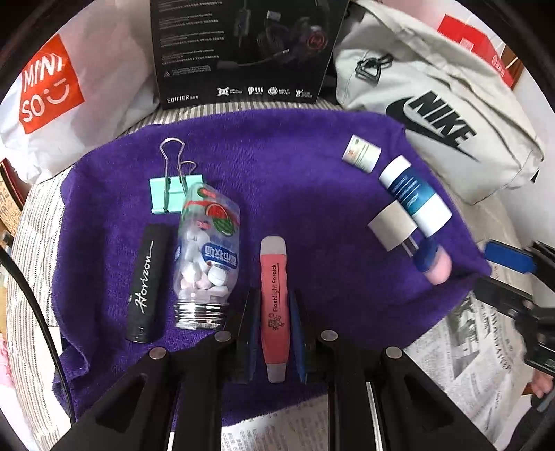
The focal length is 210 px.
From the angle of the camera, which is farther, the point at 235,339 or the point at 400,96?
the point at 400,96

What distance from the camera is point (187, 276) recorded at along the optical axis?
0.10 meters

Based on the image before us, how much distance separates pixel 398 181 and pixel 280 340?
0.16 meters

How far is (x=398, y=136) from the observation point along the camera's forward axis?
190 mm

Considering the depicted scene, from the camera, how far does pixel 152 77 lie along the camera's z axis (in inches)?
6.56

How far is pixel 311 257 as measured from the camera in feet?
0.48

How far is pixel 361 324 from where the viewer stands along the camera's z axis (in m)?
0.13

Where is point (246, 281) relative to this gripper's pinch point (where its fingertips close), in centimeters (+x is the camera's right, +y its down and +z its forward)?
(-1.7, -0.9, 0.3)

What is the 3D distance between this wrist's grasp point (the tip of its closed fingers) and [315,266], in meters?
0.04

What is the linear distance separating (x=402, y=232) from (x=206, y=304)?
5.52 inches

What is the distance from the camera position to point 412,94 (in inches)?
6.82

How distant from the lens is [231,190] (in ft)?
0.53

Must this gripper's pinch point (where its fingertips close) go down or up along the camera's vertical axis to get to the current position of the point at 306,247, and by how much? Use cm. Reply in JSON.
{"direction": "up", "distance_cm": 3.0}

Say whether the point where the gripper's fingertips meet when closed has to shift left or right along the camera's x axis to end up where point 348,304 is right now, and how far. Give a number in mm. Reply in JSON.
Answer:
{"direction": "right", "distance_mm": 51}

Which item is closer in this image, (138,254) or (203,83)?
(138,254)

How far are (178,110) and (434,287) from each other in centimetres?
34.2

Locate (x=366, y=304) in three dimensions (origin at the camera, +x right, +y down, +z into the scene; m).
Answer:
(0.066, 0.046, 0.136)

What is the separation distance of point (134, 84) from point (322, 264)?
26.8 centimetres

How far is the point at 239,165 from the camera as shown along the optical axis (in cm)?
17.3

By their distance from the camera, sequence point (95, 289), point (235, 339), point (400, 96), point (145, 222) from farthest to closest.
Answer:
point (400, 96) → point (145, 222) → point (95, 289) → point (235, 339)

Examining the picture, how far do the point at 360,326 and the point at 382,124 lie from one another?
0.21m

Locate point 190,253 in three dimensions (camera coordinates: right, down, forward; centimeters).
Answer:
(-4.1, 0.6, 9.9)

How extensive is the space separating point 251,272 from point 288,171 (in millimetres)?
94

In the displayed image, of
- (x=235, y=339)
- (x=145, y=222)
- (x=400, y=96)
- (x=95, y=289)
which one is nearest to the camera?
(x=235, y=339)

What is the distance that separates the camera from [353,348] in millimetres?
68

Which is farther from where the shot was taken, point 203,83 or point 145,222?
point 203,83

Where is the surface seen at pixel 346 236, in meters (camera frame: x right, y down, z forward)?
(0.056, -0.003, 0.158)
